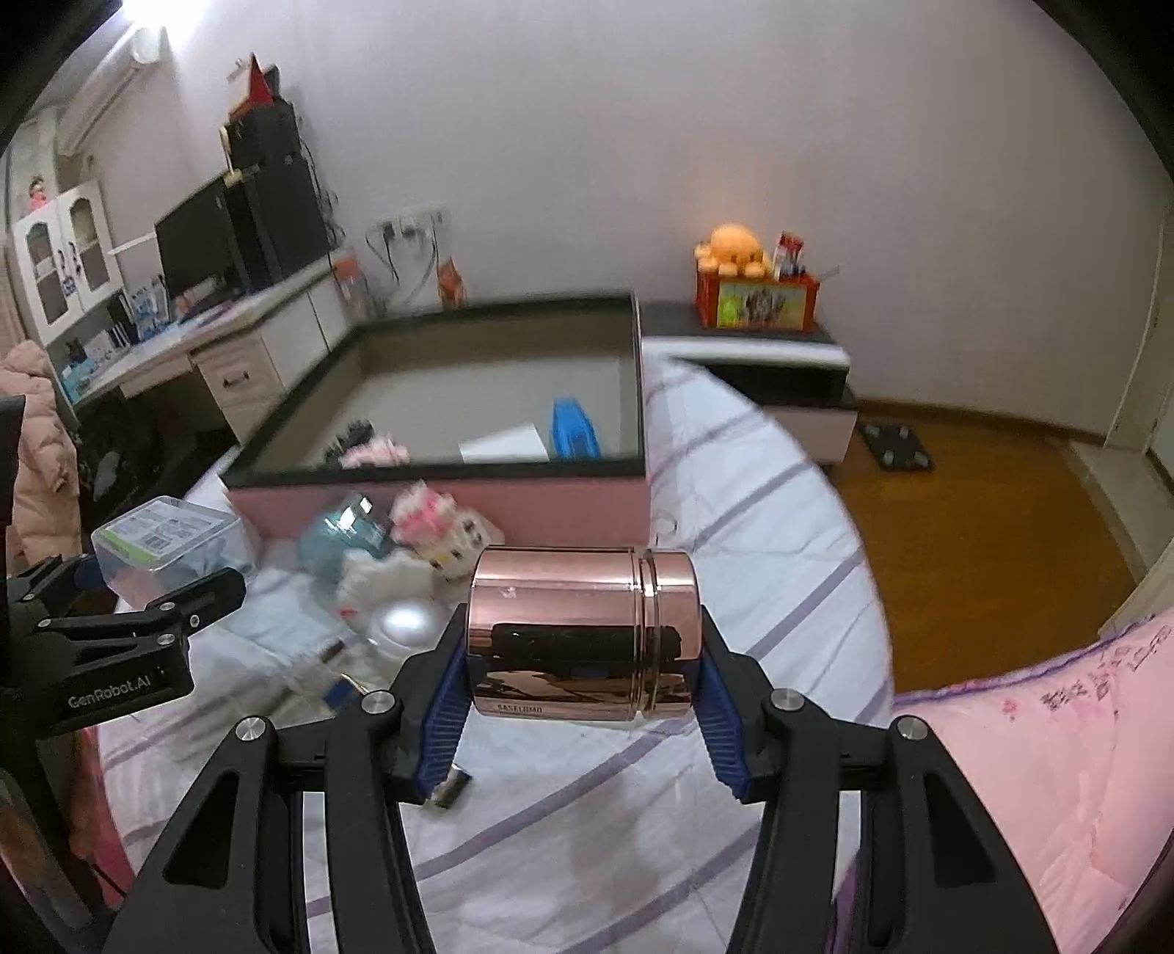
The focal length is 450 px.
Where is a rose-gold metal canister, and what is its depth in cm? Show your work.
Location: (584, 638)
Endpoints: (466, 631), (701, 638)
Size in the image = sqrt((701 - 466)^2 + (638 - 631)^2) = 235 px
True size: about 5.1 cm
Distance from the camera = focal length * true size / size in the image = 450 * 5.1 / 235 = 9.8 cm
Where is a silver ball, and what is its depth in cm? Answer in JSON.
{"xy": [408, 624], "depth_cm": 17.7}
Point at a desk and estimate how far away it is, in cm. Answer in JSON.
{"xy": [241, 321], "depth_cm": 82.1}
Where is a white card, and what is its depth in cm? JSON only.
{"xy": [505, 443], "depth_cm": 27.1}
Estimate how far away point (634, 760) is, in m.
0.157
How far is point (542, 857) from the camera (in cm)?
13.0
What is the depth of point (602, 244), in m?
1.180
